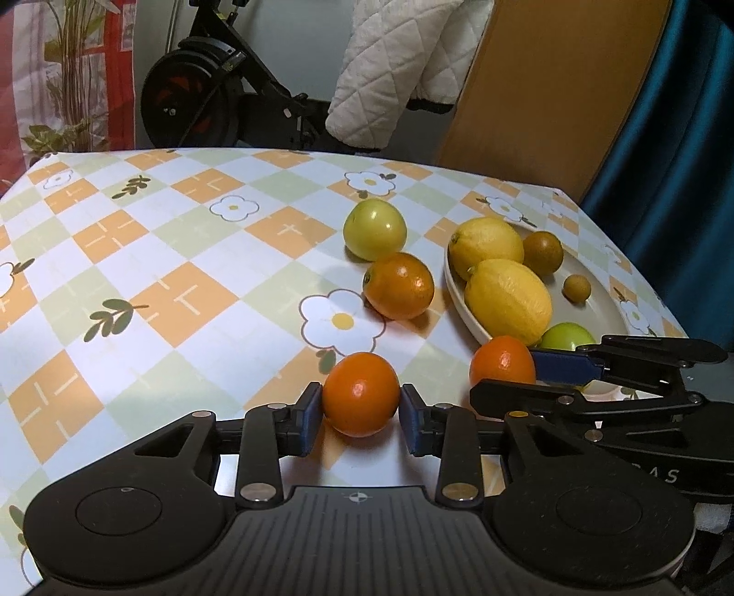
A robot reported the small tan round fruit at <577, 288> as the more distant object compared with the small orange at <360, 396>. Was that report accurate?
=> yes
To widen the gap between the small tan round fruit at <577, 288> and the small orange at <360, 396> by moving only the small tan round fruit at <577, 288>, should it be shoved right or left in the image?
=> right
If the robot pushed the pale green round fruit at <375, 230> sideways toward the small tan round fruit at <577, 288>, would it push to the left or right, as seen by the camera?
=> right
